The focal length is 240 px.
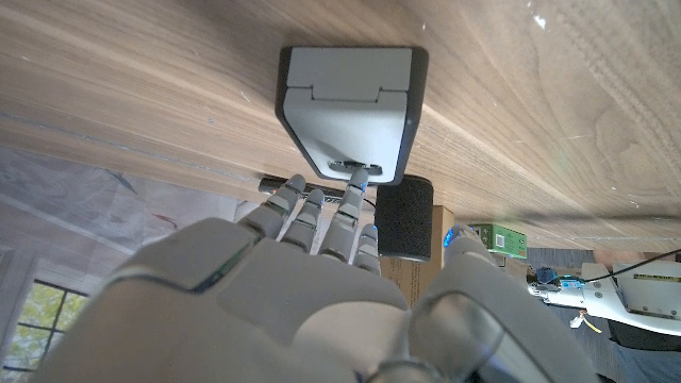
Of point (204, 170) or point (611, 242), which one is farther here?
point (611, 242)

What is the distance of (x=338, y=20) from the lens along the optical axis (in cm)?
12.2

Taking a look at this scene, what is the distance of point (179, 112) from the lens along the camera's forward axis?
0.24m

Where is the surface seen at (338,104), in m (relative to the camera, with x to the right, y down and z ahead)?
(-0.003, -0.049, 0.132)

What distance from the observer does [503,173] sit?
0.894 feet

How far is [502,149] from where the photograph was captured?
0.722 ft

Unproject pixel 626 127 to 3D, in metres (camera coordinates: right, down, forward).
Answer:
(0.201, -0.048, 0.169)

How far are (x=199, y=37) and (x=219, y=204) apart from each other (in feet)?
1.90

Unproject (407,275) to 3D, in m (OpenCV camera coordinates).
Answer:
(0.119, 0.132, 0.451)

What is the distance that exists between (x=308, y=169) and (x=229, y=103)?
0.506 feet

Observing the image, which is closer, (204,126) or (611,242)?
(204,126)

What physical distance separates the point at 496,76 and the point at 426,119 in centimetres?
5.7

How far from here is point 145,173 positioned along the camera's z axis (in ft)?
1.75

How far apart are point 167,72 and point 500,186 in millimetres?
371

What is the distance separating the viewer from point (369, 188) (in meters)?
0.40

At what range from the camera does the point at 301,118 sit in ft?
0.45

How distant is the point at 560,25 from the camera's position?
109 millimetres

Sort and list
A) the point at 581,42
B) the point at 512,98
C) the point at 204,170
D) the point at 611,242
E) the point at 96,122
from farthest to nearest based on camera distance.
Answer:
the point at 611,242
the point at 204,170
the point at 96,122
the point at 512,98
the point at 581,42

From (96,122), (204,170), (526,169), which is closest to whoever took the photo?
(526,169)

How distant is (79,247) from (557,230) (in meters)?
1.03

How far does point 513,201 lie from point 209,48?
16.35 inches

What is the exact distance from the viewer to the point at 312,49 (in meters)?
0.14
